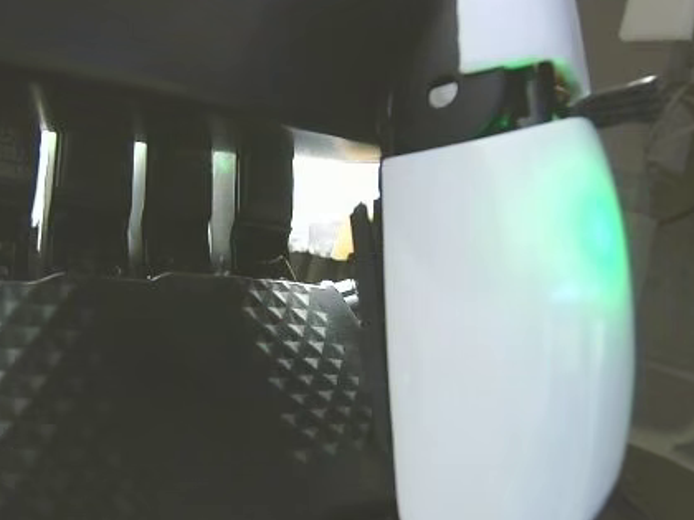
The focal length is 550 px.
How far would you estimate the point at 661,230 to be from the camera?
192.5 centimetres

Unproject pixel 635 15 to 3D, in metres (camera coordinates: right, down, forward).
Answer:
(0.941, -0.801, 1.853)

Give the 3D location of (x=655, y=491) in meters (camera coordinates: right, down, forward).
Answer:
(0.905, 0.682, 1.690)

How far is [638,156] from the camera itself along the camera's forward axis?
196.7 centimetres

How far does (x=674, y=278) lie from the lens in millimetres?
1900

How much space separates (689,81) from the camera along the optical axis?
1.923m

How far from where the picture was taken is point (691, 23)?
179.6cm

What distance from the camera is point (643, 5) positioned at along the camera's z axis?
184.3 cm

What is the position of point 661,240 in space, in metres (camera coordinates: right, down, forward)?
(1.047, -0.067, 1.921)

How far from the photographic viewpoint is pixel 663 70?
1.890m

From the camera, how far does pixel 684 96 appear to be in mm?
1926

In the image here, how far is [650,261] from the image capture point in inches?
75.02
